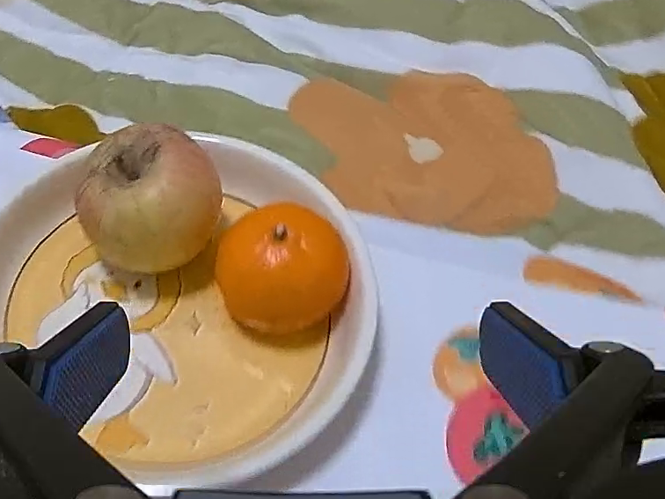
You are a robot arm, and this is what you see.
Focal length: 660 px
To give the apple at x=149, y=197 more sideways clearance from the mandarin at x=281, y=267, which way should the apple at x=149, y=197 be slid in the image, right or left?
left
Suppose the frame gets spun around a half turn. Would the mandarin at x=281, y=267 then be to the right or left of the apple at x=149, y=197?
left
